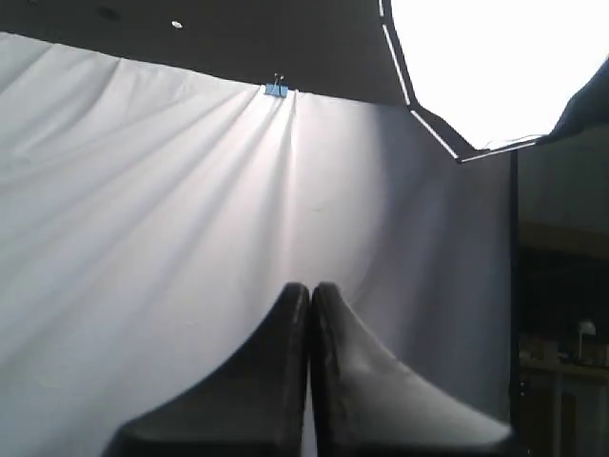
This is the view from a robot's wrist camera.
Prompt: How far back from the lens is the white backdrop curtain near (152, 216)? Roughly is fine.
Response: 41 inches, roughly.

